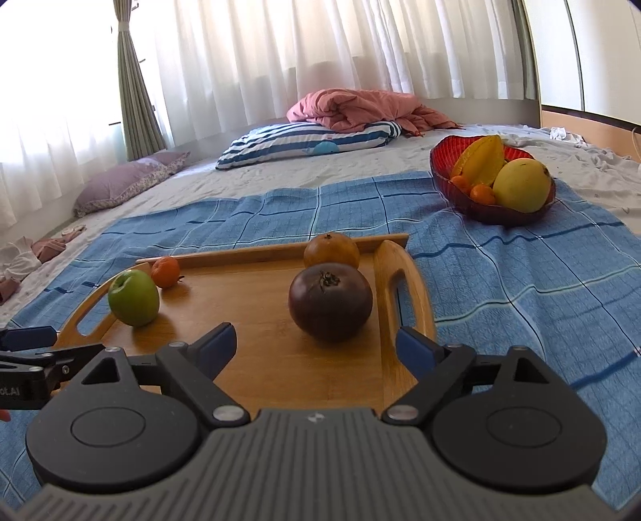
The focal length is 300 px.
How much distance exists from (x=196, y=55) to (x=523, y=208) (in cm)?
175.8

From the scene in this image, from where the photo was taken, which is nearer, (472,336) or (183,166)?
(472,336)

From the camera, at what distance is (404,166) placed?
703 mm

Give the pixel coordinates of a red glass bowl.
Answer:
(473, 209)

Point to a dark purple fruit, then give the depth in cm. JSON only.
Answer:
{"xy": [330, 302], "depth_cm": 20.9}

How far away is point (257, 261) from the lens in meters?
0.356

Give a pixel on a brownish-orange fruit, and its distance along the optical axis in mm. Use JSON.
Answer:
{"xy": [332, 249], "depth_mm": 273}

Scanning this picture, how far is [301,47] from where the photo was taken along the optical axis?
1.289 m

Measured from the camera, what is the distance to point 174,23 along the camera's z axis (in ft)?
3.875

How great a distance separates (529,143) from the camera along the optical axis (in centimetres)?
76.8

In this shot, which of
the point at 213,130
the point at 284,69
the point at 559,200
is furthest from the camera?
the point at 213,130

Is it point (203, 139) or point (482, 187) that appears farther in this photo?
point (203, 139)

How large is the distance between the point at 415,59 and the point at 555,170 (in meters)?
1.107

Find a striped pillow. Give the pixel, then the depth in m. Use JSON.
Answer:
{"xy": [308, 140], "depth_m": 1.017}

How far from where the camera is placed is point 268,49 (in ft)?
4.272

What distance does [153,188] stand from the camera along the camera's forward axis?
3.992 ft

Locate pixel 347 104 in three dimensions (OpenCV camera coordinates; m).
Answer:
(0.109, -0.539, 0.968)

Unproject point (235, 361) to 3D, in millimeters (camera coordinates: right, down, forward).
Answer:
(-65, 84, 223)

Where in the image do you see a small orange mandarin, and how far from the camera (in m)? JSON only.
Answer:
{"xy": [166, 271], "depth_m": 0.328}

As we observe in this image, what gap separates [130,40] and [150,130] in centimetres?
61.6

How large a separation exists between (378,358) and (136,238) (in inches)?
21.03

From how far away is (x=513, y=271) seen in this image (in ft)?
0.822

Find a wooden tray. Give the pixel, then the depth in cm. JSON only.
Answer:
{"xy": [264, 360], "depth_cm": 21.8}
